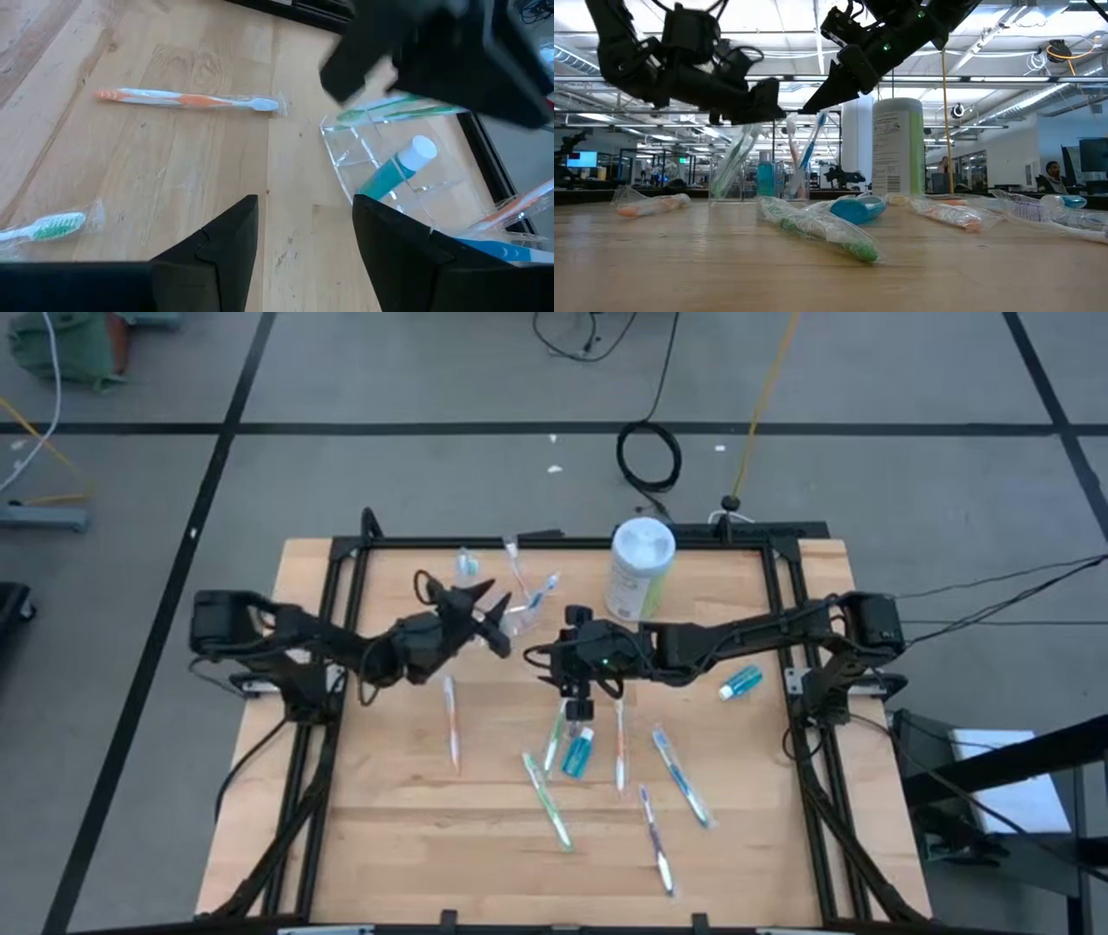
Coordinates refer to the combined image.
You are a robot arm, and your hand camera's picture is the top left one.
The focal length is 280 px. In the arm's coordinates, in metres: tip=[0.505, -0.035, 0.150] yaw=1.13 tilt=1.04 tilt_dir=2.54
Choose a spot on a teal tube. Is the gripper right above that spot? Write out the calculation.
Teal tube: pixel (394, 173)
Spot straight below the gripper: (243, 287)
Offset right in the picture ~ 0.111 m
Offset up in the picture ~ 0.081 m
Picture right, in the arm's axes = (cos(yaw), sin(yaw)) = (cos(1.13), sin(1.13)) = (0.427, 0.904)
Picture up, in the arm's axes = (-sin(yaw), cos(yaw)) = (-0.904, 0.427)
Move = offset right * picture right + offset up * picture up = 0.111 * (0.427, 0.904) + 0.081 * (-0.904, 0.427) = (-0.026, 0.135) m
New position = tip + move = (0.505, -0.035) + (-0.026, 0.135) = (0.479, 0.100) m
Distance to move = sqrt((-0.026)**2 + 0.135**2) = 0.137 m
Lined up (within 0.02 m)? 0.137 >= 0.02, so no
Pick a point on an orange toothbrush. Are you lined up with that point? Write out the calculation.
Orange toothbrush: pixel (187, 99)
Spot straight below the gripper: (243, 287)
Offset right in the picture ~ -0.077 m
Offset up in the picture ~ 0.172 m
Picture right, in the arm's axes = (cos(yaw), sin(yaw)) = (cos(1.13), sin(1.13)) = (0.427, 0.904)
Picture up, in the arm's axes = (-sin(yaw), cos(yaw)) = (-0.904, 0.427)
Move = offset right * picture right + offset up * picture up = -0.077 * (0.427, 0.904) + 0.172 * (-0.904, 0.427) = (-0.188, 0.004) m
New position = tip + move = (0.505, -0.035) + (-0.188, 0.004) = (0.317, -0.031) m
Distance to move = sqrt((-0.188)**2 + 0.004**2) = 0.188 m
Lined up (within 0.02 m)? 0.188 >= 0.02, so no
